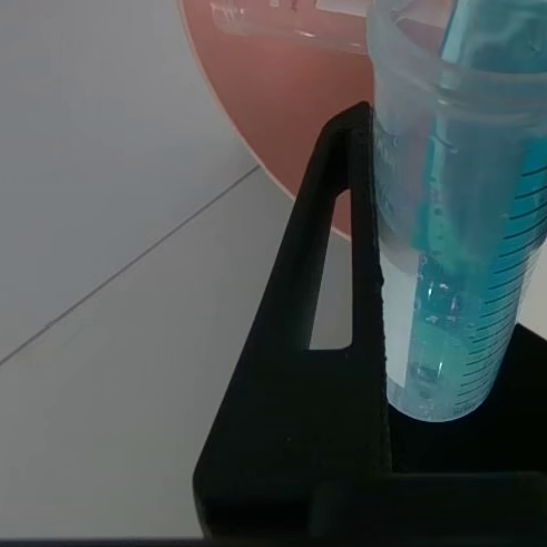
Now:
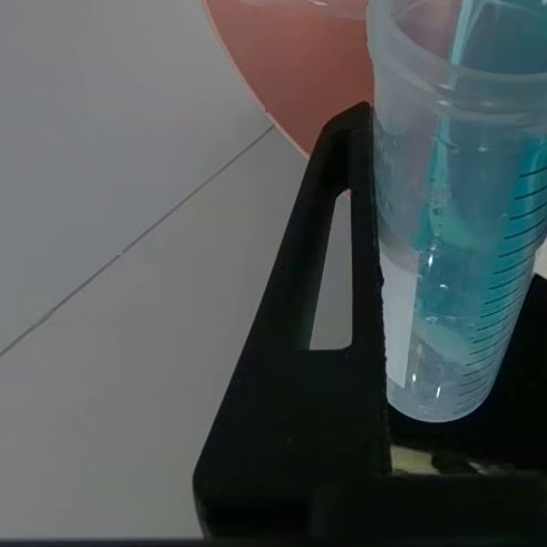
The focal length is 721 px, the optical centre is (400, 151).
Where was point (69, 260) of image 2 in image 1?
[40, 299]
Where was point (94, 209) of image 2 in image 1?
[68, 248]
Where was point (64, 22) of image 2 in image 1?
[46, 54]
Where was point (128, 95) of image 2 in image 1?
[108, 130]
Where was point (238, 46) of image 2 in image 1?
[222, 77]
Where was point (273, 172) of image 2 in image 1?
[252, 216]
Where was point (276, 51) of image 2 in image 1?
[259, 83]
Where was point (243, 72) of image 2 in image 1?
[226, 103]
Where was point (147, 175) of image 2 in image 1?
[124, 214]
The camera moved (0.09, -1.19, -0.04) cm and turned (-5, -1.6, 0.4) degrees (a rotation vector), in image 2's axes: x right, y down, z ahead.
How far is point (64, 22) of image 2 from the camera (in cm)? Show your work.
In image 1: (46, 54)
Lens distortion: small
Corrected for the turn = (46, 54) rotated by (5, 1.6, -0.4) degrees = (65, -7)
Disparity in y = -7 - 22 = -29 px
Pixels from centre = -7 - 151 = -158 px
Depth = (focal length * move down - pixels from centre * move ahead) / disparity = (721 * (-1.19) - (-158) * (-0.04)) / (-29) = (-857.99 - 6.32) / (-29) = -864.31 / (-29) = 29.8 cm
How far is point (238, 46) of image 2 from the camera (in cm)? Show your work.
In image 1: (222, 77)
Lens distortion: small
Corrected for the turn = (222, 77) rotated by (5, 1.6, -0.4) degrees = (240, 15)
Disparity in y = 15 - 46 = -31 px
Pixels from centre = 15 - 151 = -136 px
Depth = (focal length * move down - pixels from centre * move ahead) / disparity = (721 * (-1.19) - (-136) * (-0.04)) / (-31) = (-857.99 - 5.44) / (-31) = -863.43 / (-31) = 27.9 cm
